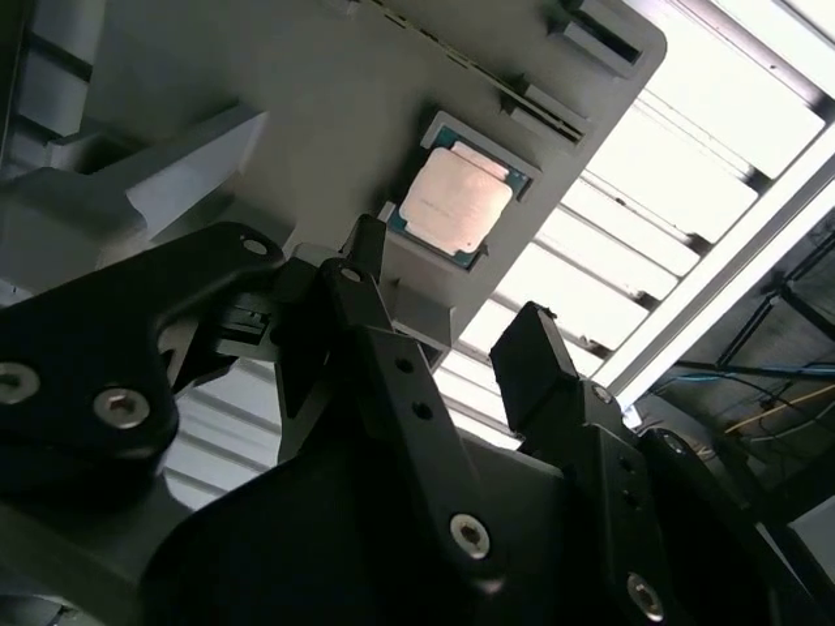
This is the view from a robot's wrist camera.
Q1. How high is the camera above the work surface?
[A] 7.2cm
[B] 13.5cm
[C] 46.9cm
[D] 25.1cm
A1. D

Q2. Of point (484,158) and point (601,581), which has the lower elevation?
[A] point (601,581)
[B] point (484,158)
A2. B

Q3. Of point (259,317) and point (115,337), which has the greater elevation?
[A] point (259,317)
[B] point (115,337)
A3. B

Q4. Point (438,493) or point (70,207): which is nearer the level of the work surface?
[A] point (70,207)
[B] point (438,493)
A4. A

